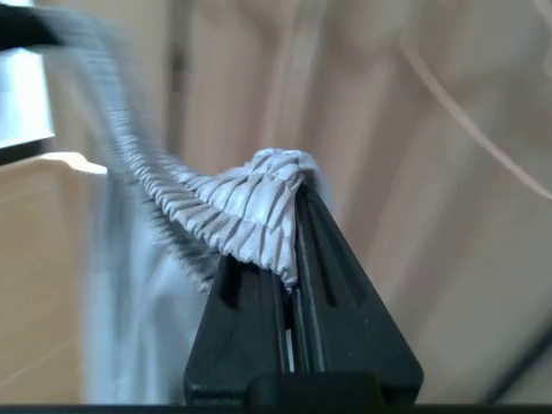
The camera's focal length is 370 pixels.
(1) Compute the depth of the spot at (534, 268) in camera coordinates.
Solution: Roughly 27.4 in
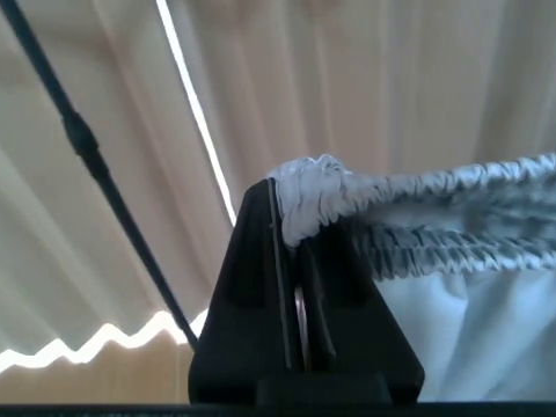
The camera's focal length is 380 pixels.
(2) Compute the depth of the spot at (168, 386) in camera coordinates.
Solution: Roughly 39.6 in
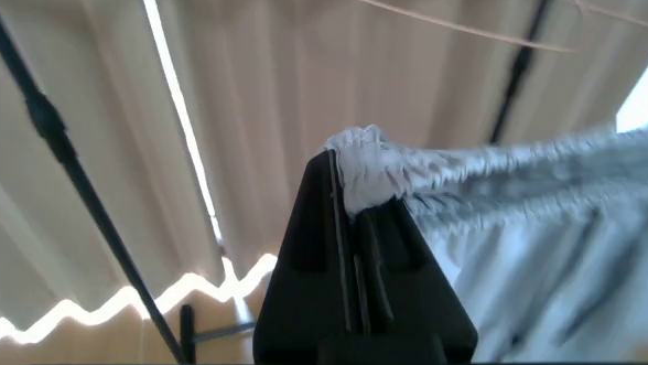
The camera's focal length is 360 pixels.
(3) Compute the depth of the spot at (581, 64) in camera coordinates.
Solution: Roughly 39.7 in
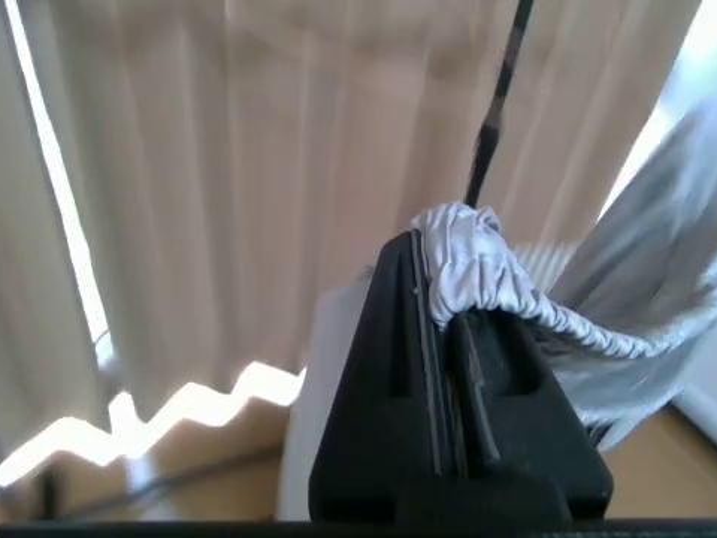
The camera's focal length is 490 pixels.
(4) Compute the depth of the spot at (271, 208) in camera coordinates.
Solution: Roughly 37.1 in
